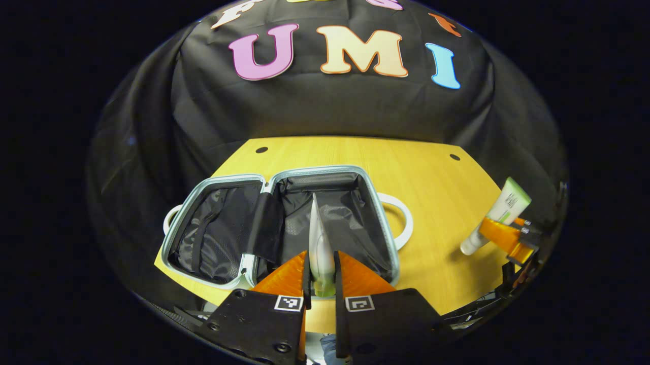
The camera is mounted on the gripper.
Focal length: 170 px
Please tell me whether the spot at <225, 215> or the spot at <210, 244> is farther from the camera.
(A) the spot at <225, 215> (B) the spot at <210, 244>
(A) the spot at <225, 215>
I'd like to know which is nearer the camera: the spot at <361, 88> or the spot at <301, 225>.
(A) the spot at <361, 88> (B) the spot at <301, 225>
(B) the spot at <301, 225>
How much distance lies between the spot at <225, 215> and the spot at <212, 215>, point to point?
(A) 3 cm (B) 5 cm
(B) 5 cm
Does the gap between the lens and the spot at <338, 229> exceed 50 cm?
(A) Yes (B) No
(B) No
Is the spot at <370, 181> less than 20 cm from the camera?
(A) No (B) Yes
(A) No
